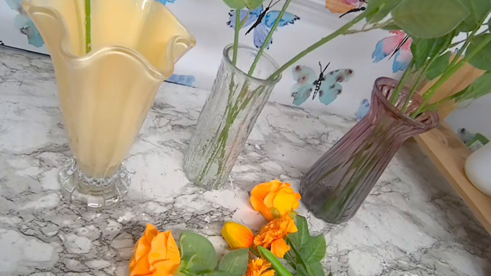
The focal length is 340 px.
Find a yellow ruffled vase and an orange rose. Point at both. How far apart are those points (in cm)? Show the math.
Yellow ruffled vase: at (111, 78), depth ≈ 28.8 cm
Orange rose: at (154, 264), depth ≈ 36.6 cm
Offset in the image plane ≈ 17.3 cm
Depth offset = 36.6 − 28.8 = 7.8 cm
Straight-line distance = √(offset in the image plane² + depth offset²) = √(17.3² + 7.8²) = 19.0 cm
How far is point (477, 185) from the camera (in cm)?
63.9
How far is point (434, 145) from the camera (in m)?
0.69
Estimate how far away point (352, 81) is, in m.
0.77
